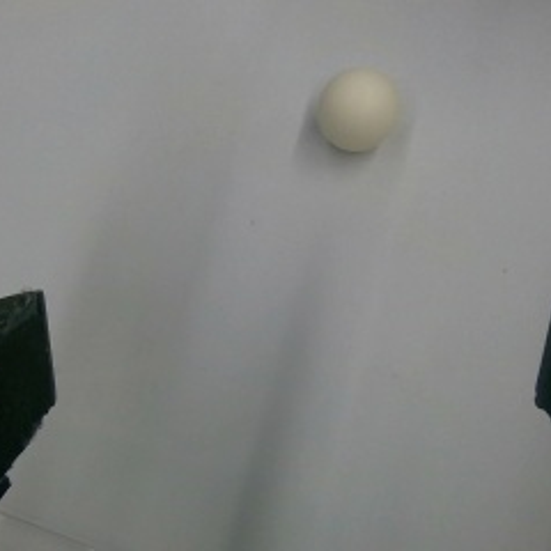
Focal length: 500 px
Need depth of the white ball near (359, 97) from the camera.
9.4 inches
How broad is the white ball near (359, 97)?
1.5 inches
